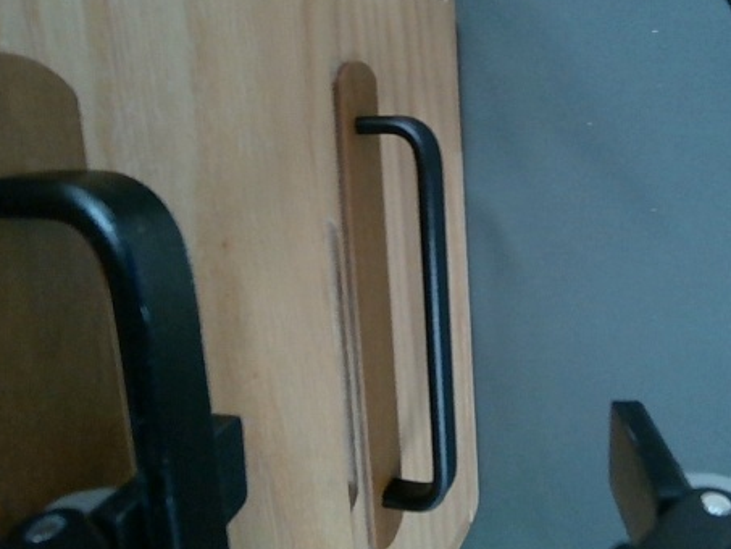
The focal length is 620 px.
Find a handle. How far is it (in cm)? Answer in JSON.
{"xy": [123, 222], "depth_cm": 10.6}
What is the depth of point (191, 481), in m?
0.114
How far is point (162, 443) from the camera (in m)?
0.108
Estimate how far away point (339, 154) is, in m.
0.239
